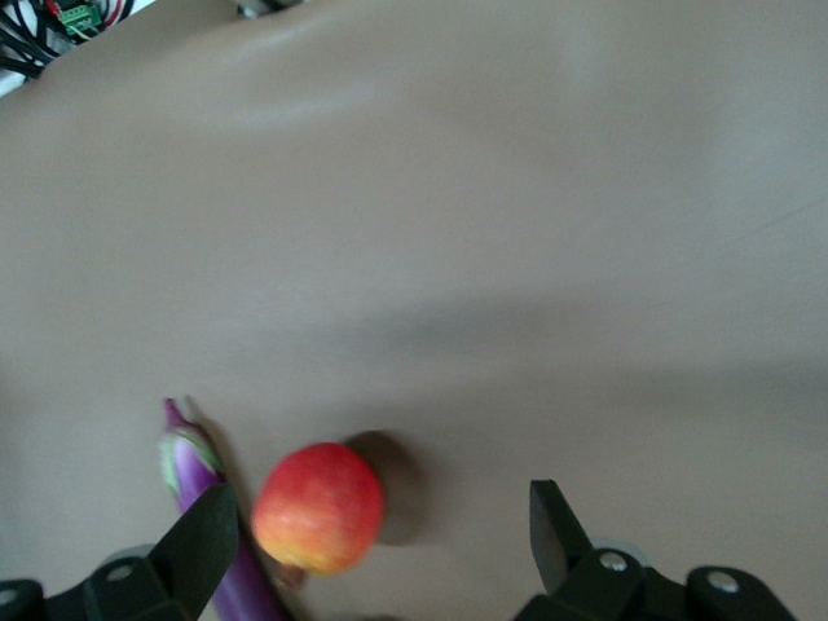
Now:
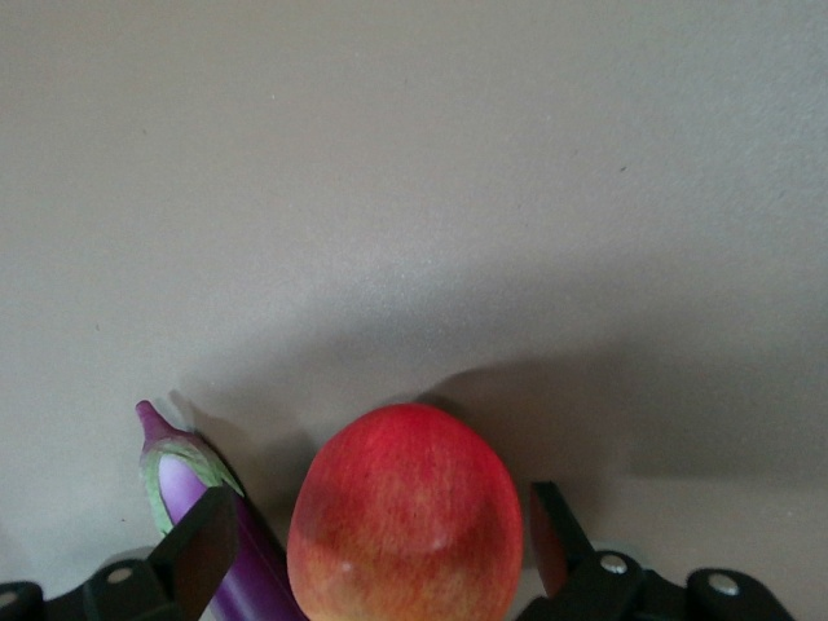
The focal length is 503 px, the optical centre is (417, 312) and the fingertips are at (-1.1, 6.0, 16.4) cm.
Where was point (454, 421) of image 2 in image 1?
[355, 456]
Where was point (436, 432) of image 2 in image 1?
[342, 463]
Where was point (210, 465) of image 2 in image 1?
[205, 447]
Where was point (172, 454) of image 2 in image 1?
[183, 437]
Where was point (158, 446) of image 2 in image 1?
[174, 430]
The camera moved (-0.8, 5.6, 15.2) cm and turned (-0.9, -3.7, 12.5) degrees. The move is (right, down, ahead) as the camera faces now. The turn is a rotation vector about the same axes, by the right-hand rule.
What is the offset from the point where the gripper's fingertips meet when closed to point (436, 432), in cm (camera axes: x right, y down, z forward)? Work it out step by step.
In image 1: (342, 463)
Lens distortion: small
With the camera's turn undone = (342, 463) rotated by (0.9, 3.7, -12.5) degrees = (408, 463)
Shift in y = 463 - 432 = 31 px
Pixels from centre = 463 - 312 = 151 px
Depth = (focal length * move down - pixels from centre * move ahead) / shift = (503 * 5.6 - 151 * 15.2) / 31 = (2816.8 - 2295.2) / 31 = 521.6 / 31 = 16.8 cm
Right of the camera = (x - centre x) * depth / focal length = (436 - 417) * 16.8 / 503 = 0.6 cm
Down from the camera = (y - centre y) * depth / focal length = (432 - 312) * 16.8 / 503 = 4.0 cm
From the fingertips = (right, down, depth) - fingertips = (0.6, 4.0, 16.8) - (-1.1, 6.0, 16.4) = (1.7, -2.0, 0.4) cm
Is that point where the fingertips would close? no
